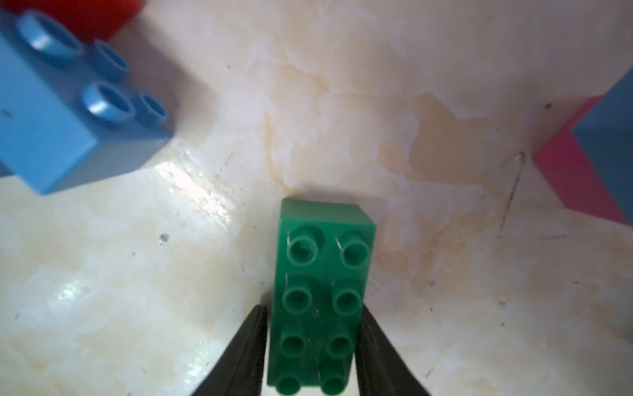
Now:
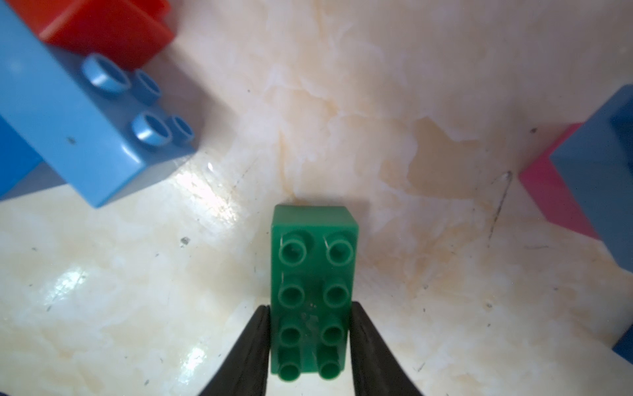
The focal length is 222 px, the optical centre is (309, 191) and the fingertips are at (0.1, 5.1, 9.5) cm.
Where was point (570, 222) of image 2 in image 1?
[591, 208]
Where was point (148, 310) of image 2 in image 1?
[127, 315]
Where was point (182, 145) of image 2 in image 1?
[154, 128]
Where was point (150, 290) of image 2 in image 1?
[128, 293]
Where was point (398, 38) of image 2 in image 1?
[395, 4]
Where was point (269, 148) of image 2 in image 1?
[254, 131]
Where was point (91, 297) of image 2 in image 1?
[63, 303]
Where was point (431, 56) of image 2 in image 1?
[432, 24]
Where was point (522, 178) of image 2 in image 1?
[536, 159]
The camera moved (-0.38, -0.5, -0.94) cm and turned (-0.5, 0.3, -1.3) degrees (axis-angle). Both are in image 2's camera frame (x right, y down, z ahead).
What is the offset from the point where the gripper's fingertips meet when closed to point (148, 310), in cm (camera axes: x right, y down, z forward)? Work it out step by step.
In image 1: (127, 315)
Lens distortion: small
Corrected for the turn = (127, 315) rotated by (0.5, -0.3, 1.3) degrees = (123, 309)
Shift in x = 123 − 148 = -25 px
Pixels from centre = 123 − 309 = -186 px
Depth = (focal length × move right − pixels from centre × move ahead) / shift = (222 × (-0.38) − (-186) × (-0.94)) / (-25) = (-84.36 − 174.84) / (-25) = -259.2 / (-25) = 10.4 cm
Right of the camera ≈ -7.5 cm
Down from the camera ≈ 5.2 cm
From the fingertips = (right, down, depth) − fingertips = (-7.5, 5.2, 10.4) − (0.1, 5.1, 9.5) = (-7.6, 0.1, 0.9) cm
If I closed now, would that point be between the fingertips? no
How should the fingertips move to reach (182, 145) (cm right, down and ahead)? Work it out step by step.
In image 1: (154, 128)
Lens distortion: small
Corrected for the turn = (154, 128) rotated by (0.5, -0.3, 1.3) degrees = (153, 122)
Shift in x = 153 − 182 = -29 px
Pixels from centre = 153 − 309 = -156 px
Depth = (focal length × move right − pixels from centre × move ahead) / shift = (222 × (-0.38) − (-156) × (-0.94)) / (-29) = (-84.36 − 146.64) / (-29) = -231 / (-29) = 8.0 cm
Right of the camera ≈ -4.5 cm
Down from the camera ≈ -1.5 cm
From the fingertips = (right, down, depth) − fingertips = (-4.5, -1.5, 8.0) − (0.1, 5.1, 9.5) = (-4.6, -6.6, -1.5) cm
If I closed now, would that point be between the fingertips? no
